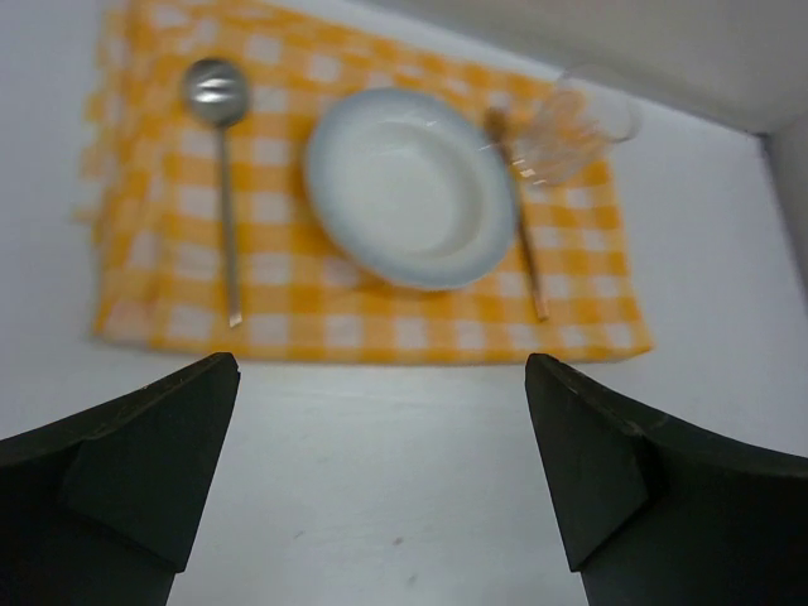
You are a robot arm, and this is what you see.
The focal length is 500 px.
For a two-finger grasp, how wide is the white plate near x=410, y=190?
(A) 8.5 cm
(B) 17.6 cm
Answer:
(B)
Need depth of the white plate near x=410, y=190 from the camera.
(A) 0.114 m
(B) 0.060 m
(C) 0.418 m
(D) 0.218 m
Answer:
(C)
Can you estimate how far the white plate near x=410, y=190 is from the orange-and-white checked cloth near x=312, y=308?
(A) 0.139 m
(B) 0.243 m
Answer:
(A)
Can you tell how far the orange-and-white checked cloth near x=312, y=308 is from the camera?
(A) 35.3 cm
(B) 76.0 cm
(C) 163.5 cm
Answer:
(A)
